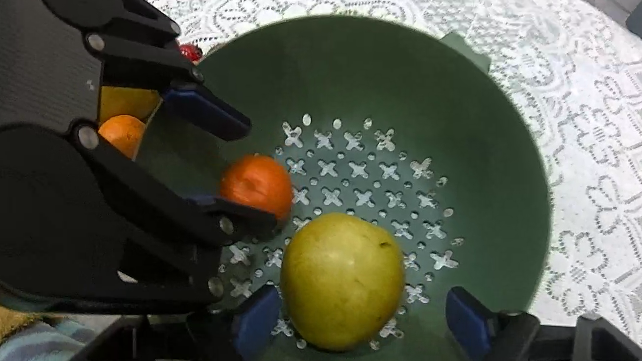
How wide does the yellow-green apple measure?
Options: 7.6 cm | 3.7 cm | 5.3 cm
5.3 cm
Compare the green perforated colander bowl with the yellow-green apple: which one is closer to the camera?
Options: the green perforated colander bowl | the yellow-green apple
the yellow-green apple
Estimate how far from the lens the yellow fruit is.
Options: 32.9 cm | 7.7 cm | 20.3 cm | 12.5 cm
20.3 cm
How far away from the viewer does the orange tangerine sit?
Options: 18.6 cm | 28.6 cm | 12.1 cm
18.6 cm
